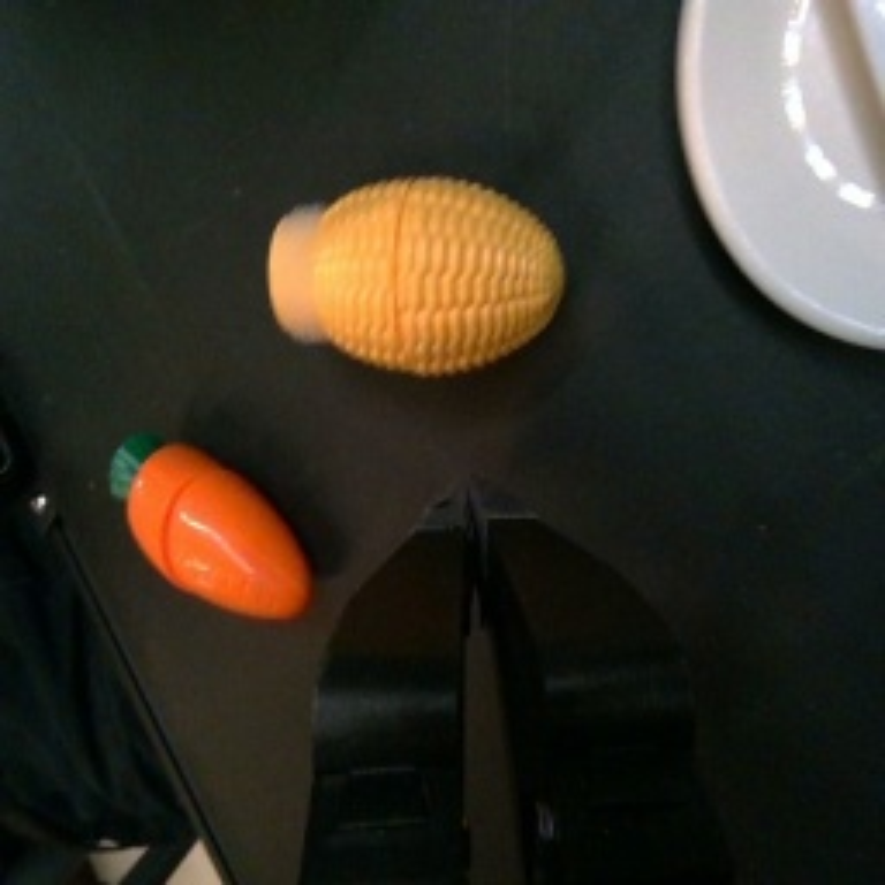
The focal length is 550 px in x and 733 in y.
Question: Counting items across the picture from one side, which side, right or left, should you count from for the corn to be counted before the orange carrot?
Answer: right

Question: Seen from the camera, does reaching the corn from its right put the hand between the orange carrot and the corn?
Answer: no

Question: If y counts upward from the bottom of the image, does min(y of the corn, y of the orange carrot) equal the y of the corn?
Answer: no

